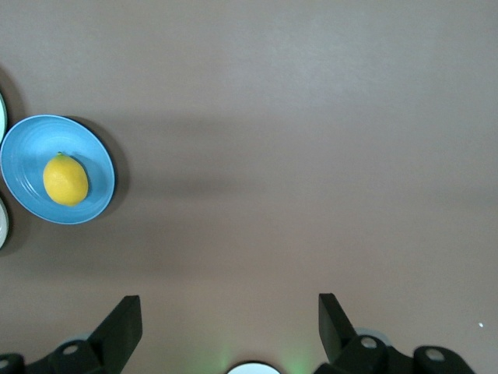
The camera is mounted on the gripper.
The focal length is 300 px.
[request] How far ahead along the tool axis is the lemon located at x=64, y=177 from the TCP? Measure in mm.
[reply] 336
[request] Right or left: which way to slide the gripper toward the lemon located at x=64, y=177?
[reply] left
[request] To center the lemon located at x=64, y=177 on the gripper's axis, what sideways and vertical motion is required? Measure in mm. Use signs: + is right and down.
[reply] -291, -40
